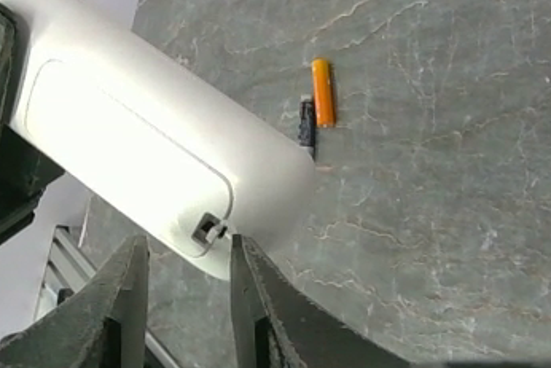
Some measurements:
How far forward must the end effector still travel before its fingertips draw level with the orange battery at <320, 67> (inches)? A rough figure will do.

8in

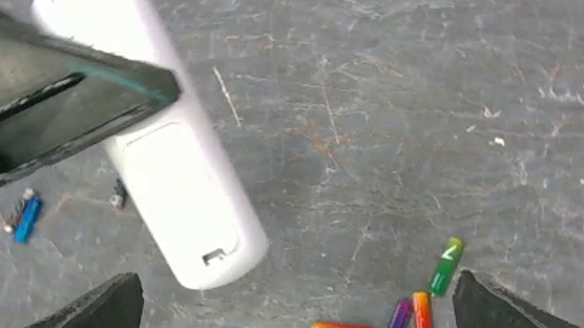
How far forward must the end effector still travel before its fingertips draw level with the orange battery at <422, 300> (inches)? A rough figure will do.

5in

